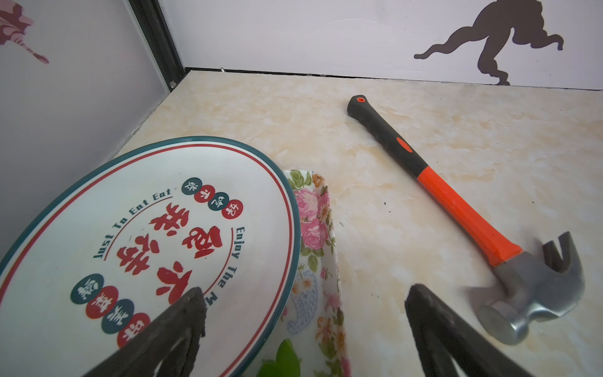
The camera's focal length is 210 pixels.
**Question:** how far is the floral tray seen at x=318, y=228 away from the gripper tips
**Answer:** About 3.6 in

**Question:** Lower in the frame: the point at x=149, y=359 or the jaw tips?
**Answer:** The point at x=149, y=359

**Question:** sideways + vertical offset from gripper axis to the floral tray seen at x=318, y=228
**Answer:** 0.5 in to the right; 1.2 in down

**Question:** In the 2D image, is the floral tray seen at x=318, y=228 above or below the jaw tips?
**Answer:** Above

